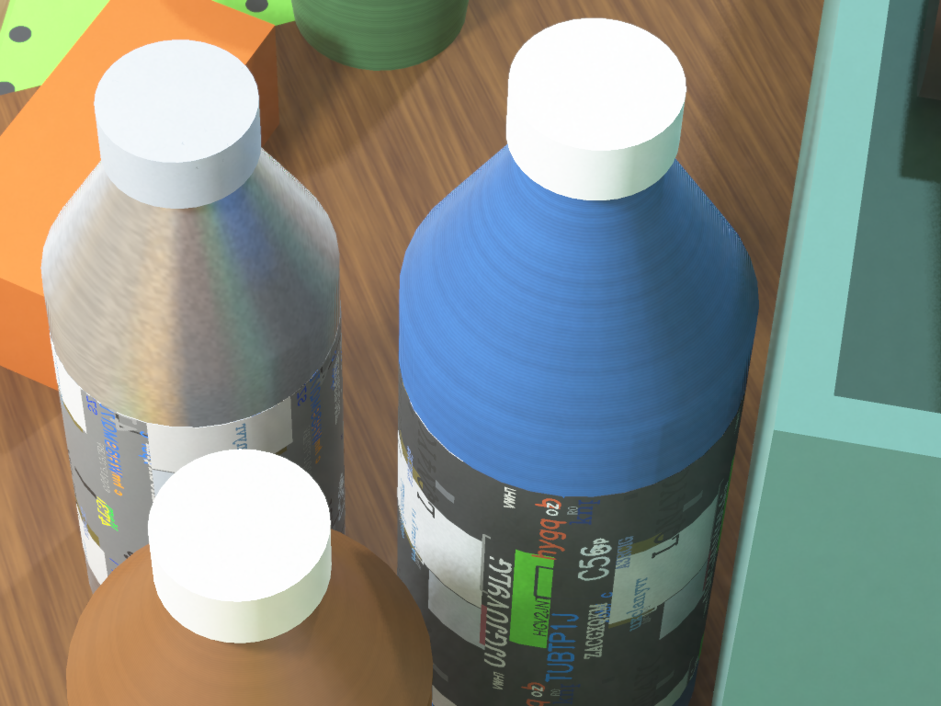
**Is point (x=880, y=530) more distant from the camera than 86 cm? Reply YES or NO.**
NO

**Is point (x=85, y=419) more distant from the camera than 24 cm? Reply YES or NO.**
YES

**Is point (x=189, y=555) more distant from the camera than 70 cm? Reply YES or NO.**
NO

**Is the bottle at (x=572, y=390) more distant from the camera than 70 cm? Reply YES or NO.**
NO

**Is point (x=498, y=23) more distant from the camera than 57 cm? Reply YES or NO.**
YES

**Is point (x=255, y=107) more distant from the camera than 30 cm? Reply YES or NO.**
YES

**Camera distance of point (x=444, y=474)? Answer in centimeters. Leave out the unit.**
53.6

